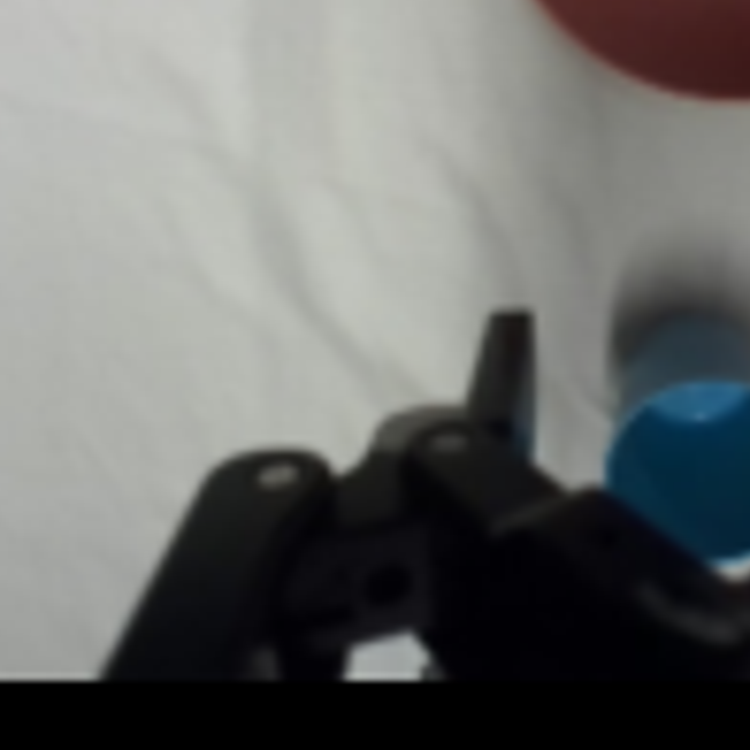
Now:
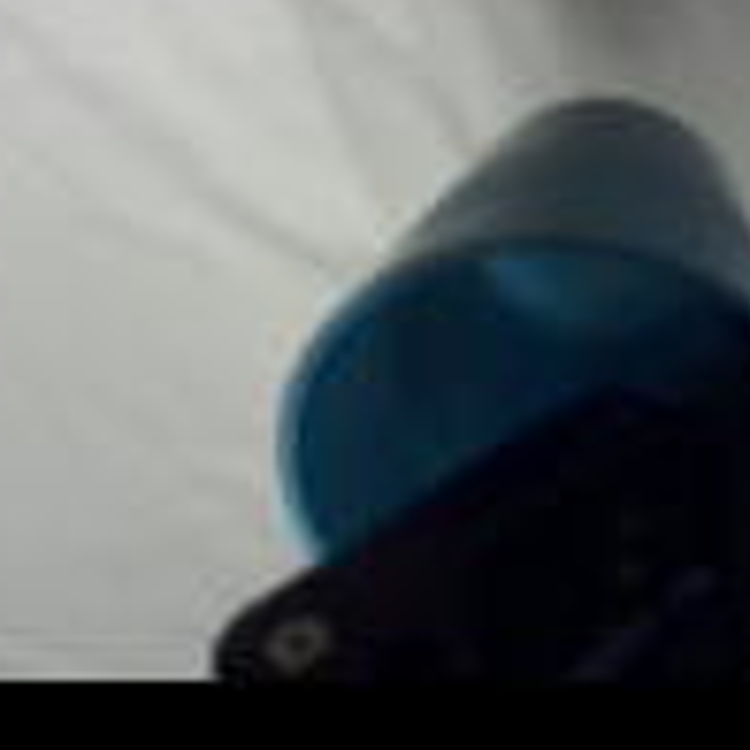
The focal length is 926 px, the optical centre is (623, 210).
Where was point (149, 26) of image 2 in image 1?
[305, 129]
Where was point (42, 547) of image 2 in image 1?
out of view
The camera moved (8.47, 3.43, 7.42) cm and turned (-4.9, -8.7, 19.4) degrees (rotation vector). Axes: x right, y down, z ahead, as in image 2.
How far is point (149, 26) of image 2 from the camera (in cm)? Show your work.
Match in image 1: (305, 129)
Lens distortion: small
With the camera's turn undone = (305, 129) rotated by (4.9, 8.7, -19.4) degrees = (430, 139)
Disparity in x = 430 − 149 = 281 px
Pixels from centre = 430 − 623 = -193 px
Depth = (focal length × move right − pixels from centre × move ahead) ÷ disparity = (926 × 8.47 − (-193) × 7.42) ÷ 281 = (7843.22 − (-1432.06)) ÷ 281 = 9275.28 ÷ 281 = 33.0 cm
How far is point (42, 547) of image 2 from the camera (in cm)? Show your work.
Match in image 1: out of view, so can't triangulate
Depth ≈ 43.1 cm
